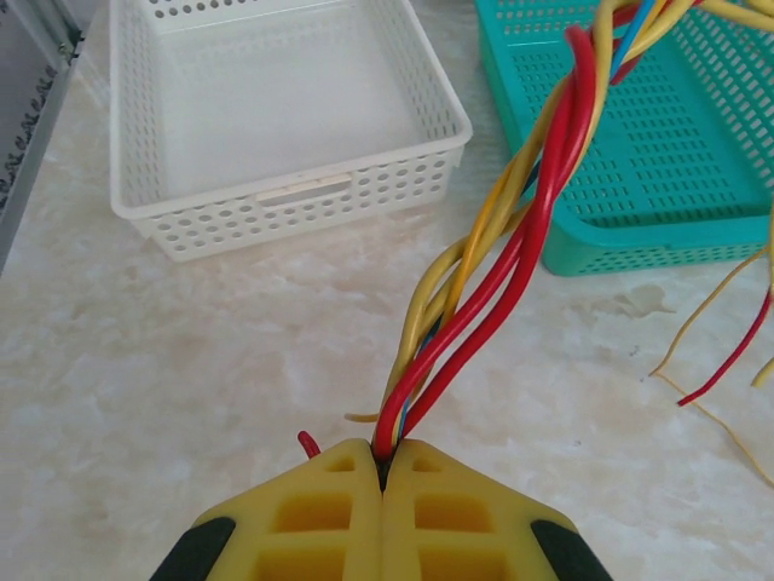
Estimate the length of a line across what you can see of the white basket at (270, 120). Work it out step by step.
True size ~ 26.2 cm
Edge pixels: (111, 130), (471, 130)
Size in pixels = 471 - 111 = 360 px
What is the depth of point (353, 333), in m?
0.356
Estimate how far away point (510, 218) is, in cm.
8.5
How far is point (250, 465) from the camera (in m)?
0.314
